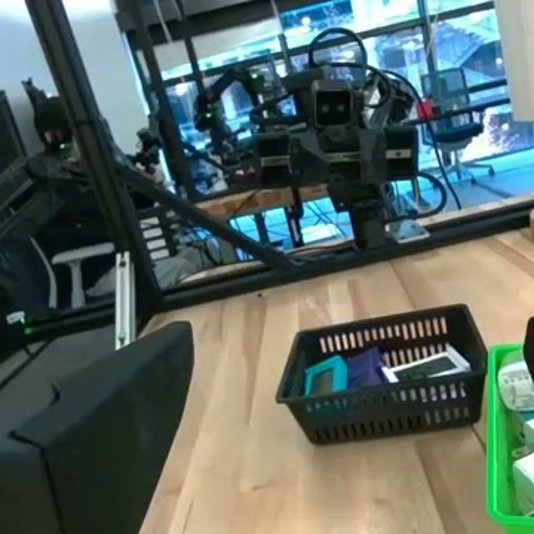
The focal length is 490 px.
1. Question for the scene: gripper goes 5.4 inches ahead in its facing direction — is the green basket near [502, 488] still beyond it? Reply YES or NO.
NO
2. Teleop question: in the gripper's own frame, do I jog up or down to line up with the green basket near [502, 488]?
Shift down.
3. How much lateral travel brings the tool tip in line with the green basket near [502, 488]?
Probably 7.8 centimeters to the right.
